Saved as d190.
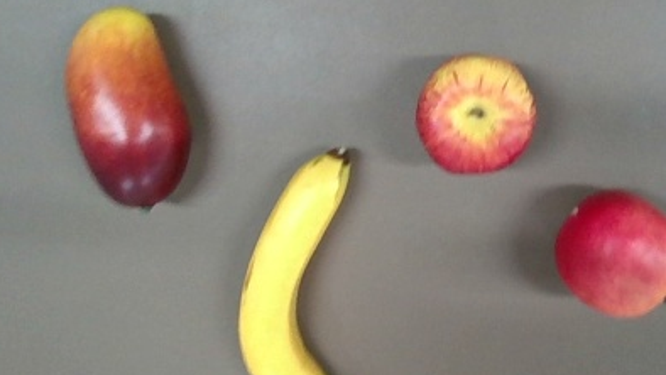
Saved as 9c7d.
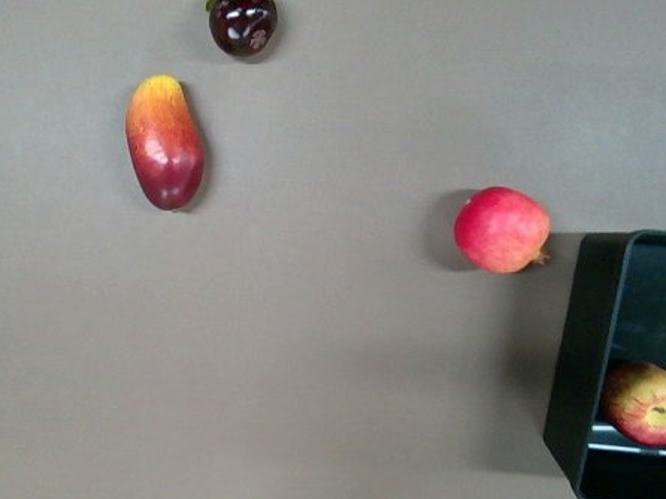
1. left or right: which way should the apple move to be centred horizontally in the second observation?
left
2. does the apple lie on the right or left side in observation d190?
right
